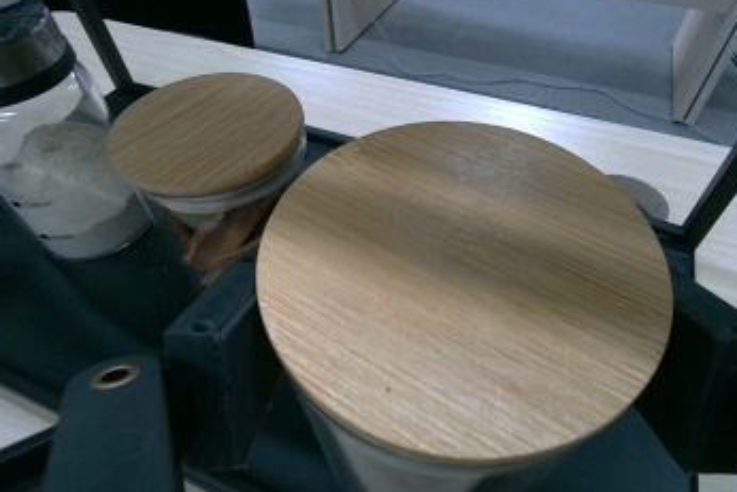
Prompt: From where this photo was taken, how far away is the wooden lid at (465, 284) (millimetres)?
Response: approx. 64mm

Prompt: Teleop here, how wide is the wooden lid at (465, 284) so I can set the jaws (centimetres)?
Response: approx. 6cm

